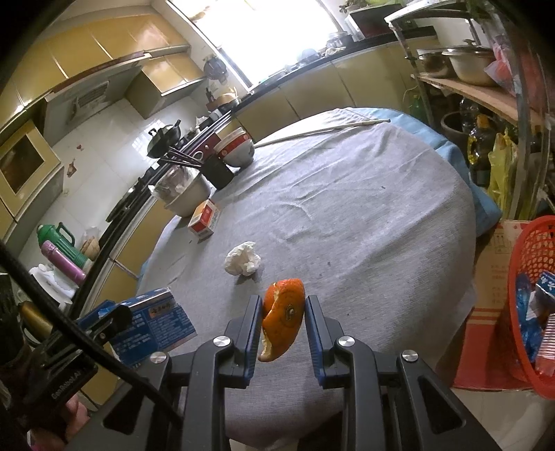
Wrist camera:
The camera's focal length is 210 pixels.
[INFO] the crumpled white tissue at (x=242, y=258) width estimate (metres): 0.051
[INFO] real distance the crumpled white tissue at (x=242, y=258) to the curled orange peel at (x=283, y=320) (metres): 0.187
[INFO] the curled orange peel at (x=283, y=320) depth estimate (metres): 0.106
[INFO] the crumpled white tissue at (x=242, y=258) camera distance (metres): 0.285
